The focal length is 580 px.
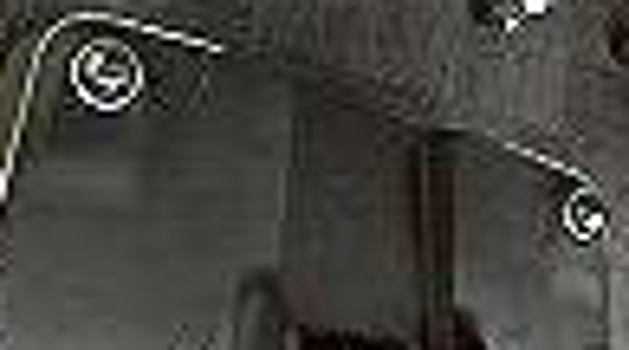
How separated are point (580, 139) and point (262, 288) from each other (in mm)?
891

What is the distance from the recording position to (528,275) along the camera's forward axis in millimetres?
642

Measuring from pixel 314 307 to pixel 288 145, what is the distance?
14.7 cm

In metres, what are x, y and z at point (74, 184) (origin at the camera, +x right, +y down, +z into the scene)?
(-0.177, 0.007, 0.410)

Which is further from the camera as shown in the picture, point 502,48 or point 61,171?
point 502,48

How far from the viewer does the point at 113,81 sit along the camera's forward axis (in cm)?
43.8

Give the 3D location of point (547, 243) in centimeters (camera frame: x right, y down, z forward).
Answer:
(25.1, 7.5, 67.0)

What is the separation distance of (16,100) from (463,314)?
1.464 ft

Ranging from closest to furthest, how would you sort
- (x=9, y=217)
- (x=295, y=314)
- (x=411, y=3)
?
(x=9, y=217) → (x=295, y=314) → (x=411, y=3)

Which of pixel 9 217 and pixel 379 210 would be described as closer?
pixel 9 217

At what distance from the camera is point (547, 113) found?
113.0cm

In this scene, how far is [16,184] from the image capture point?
1.276 feet

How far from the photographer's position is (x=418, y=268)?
1.986 feet

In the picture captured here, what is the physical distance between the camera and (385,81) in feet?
3.10

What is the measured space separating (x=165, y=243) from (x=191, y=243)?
2.2cm

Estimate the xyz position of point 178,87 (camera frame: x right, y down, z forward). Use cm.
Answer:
(-11.4, -7.3, 47.5)

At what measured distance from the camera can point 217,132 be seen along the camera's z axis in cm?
48.6

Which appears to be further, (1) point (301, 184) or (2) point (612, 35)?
(2) point (612, 35)

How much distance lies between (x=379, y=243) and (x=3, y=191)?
352 millimetres

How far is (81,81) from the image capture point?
428 millimetres

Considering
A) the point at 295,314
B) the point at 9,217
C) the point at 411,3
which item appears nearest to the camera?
the point at 9,217

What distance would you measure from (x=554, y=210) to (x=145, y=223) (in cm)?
46.8

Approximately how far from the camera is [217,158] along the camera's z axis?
480 mm
